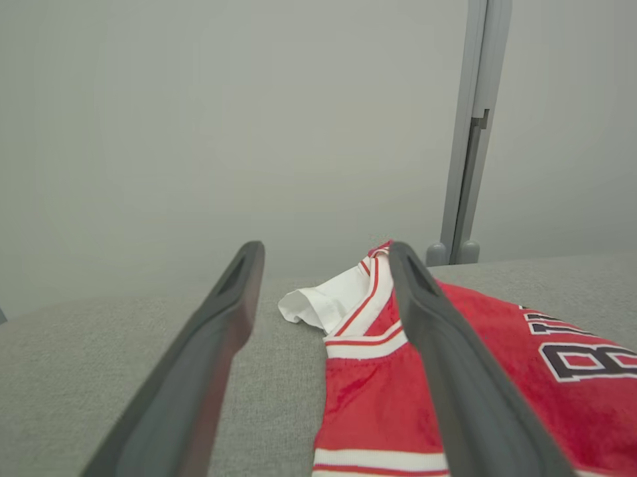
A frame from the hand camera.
More than 100 centimeters between the camera and point 55,161? Answer yes or no.
Answer: No
I need the actual distance from point 539,49 to point 181,40, not the on-screen one. In cm, please.
Answer: 56
Point 185,103 vs point 390,431, which is nearer the lens?
Answer: point 390,431
Between point 326,215 and point 181,40, which is nearer the lens?
Answer: point 181,40
Measure how far point 185,103 and point 22,32 are from each other. In cm, please.
Answer: 25
Not the pixel distance, the real one: how far is point 326,215 from point 55,161 in cm?
Answer: 48
Point 539,49 — depth in cm?
Answer: 49
From where this photo was taken, how far away is point 22,32 in cm?
Answer: 47
